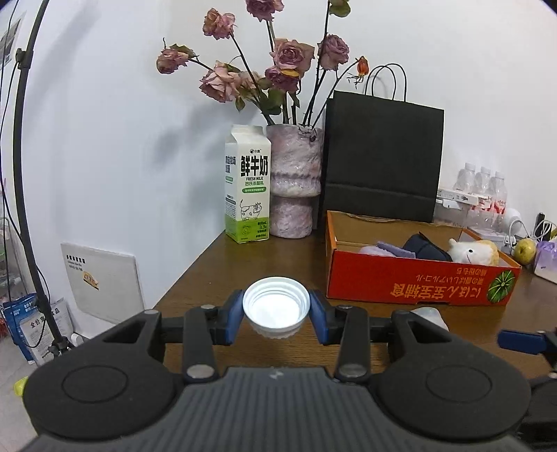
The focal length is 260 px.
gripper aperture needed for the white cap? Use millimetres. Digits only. 34
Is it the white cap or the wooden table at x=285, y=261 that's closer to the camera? white cap
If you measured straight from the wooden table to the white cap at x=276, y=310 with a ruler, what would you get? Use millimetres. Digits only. 327
